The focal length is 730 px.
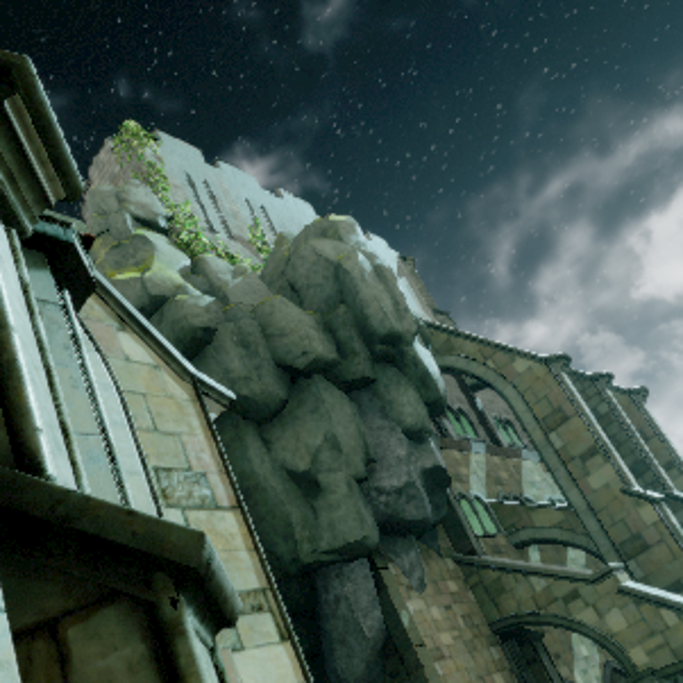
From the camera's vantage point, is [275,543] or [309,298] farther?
[309,298]

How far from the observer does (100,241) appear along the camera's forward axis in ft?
84.6

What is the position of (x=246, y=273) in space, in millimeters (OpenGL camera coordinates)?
(-3121, 2066, -25259)

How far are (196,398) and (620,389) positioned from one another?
26657mm

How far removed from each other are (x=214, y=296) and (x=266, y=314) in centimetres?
248

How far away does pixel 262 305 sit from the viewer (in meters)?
22.7

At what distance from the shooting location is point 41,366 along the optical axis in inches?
133

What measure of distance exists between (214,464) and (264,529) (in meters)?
10.1

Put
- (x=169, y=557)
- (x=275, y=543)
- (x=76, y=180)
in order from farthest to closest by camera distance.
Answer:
(x=275, y=543) > (x=76, y=180) > (x=169, y=557)

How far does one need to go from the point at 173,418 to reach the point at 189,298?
38.3ft

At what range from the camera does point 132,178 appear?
30.4 meters

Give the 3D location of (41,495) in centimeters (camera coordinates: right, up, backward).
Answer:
(-98, -52, -239)

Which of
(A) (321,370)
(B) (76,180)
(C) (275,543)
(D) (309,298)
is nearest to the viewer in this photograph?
(B) (76,180)

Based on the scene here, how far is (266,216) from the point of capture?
1368 inches

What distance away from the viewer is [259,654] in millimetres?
8951

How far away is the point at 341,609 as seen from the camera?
64.1ft

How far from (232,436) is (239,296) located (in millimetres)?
5025

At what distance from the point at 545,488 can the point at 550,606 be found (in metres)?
12.0

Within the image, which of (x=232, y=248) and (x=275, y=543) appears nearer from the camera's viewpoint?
(x=275, y=543)

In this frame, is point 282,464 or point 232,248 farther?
point 232,248

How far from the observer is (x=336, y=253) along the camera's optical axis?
2564 centimetres

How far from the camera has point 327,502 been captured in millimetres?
20214

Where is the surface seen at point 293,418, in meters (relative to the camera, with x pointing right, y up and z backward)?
(-1.36, -2.43, -21.57)
